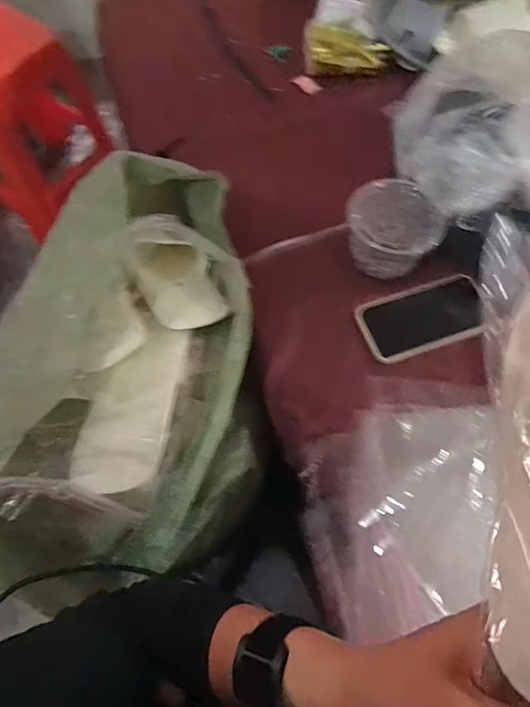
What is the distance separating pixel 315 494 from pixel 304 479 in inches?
0.79

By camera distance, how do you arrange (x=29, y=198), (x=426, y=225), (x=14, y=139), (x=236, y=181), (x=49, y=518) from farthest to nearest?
(x=29, y=198) → (x=14, y=139) → (x=236, y=181) → (x=426, y=225) → (x=49, y=518)

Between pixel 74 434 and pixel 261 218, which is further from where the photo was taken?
pixel 261 218

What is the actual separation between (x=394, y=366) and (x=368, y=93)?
0.50 meters

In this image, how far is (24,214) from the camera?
1438 millimetres

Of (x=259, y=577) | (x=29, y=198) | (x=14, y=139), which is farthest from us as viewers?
(x=29, y=198)

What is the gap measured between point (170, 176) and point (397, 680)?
22.73 inches

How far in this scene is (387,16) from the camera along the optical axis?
0.69 m

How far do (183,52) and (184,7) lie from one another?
68mm

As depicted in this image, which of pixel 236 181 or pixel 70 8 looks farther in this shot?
pixel 70 8

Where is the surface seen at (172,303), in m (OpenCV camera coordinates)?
(-0.116, -0.063, 0.553)

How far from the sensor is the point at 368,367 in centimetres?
52.3

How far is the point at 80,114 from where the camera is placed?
140.0cm

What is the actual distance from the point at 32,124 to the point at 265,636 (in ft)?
4.87

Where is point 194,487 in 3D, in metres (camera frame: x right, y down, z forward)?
(-0.071, 0.136, 0.444)

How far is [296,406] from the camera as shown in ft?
1.61

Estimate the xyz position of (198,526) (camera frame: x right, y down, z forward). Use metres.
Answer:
(-0.072, 0.187, 0.475)

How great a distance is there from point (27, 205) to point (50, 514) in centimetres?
132.8

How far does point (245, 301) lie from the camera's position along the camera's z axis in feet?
1.67

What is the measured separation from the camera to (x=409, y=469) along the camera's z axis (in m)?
0.43

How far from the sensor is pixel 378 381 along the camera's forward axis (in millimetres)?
510

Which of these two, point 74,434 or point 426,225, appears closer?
point 74,434

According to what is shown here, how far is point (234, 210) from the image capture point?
0.69 m
